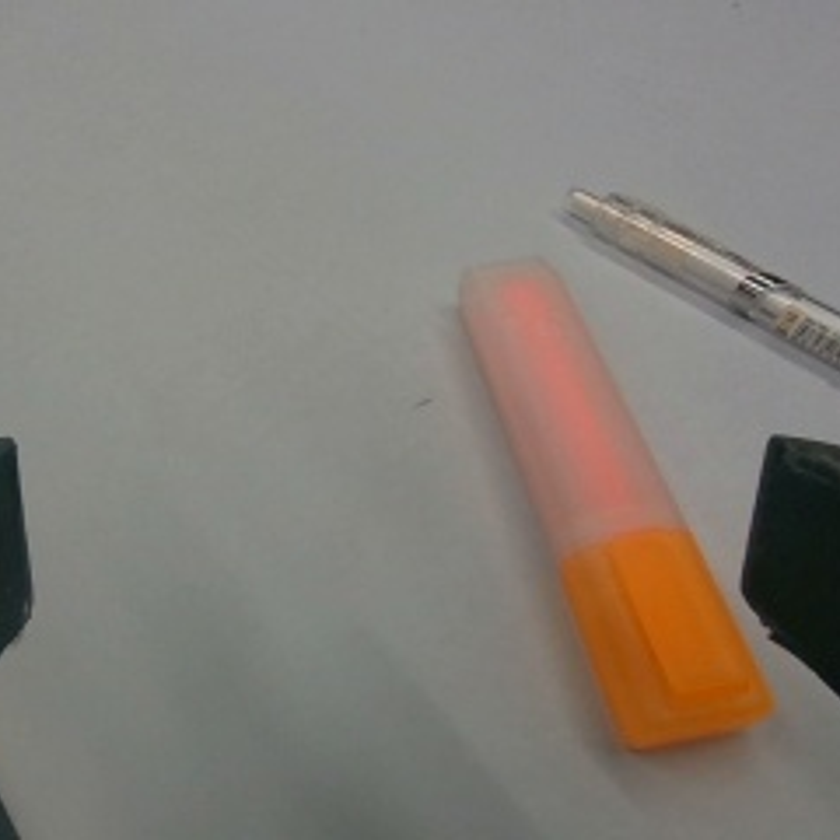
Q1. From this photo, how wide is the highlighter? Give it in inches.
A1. 1.1 inches

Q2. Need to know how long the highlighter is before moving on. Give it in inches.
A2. 4.5 inches

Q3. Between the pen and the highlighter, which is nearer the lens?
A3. the highlighter

